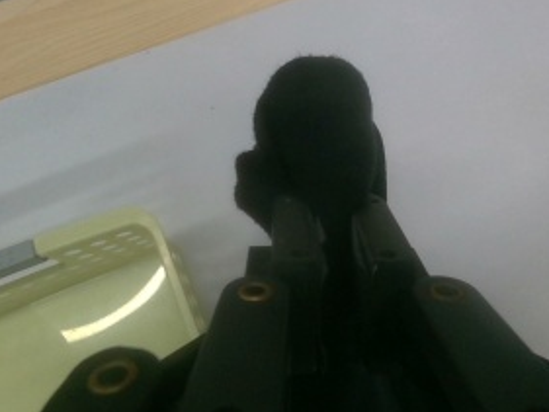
Estimate depth: the point at (x=436, y=145). Report lengths in mm. 325
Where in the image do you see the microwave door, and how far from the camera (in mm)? Microwave door not visible
What distance is the point at (x=323, y=133) from the camera at, in mm? 108
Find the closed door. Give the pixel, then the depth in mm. Can't see any closed door
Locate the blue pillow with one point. Not visible
